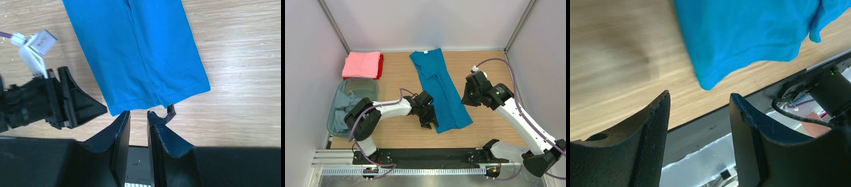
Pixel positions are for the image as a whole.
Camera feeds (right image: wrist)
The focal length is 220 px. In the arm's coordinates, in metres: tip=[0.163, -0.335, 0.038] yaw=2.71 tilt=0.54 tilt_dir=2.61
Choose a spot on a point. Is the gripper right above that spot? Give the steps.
Point: pixel (750, 2)
Spot straight below the gripper: (681, 67)
Offset right in the picture: about 0.052 m
Offset up in the picture: about 0.042 m
Picture right, in the arm's axes = (cos(yaw), sin(yaw)) = (cos(2.71), sin(2.71)) = (-0.908, 0.418)
Picture up, in the arm's axes = (-sin(yaw), cos(yaw)) = (-0.418, -0.908)
Move = offset right * picture right + offset up * picture up = 0.052 * (-0.908, 0.418) + 0.042 * (-0.418, -0.908) = (-0.065, -0.016) m
Goal = tip + move = (0.163, -0.335) + (-0.065, -0.016) = (0.098, -0.351) m
Length of the move = sqrt((-0.065)^2 + (-0.016)^2) = 0.067 m
Lined up (within 0.02 m)? 0.067 >= 0.02, so no
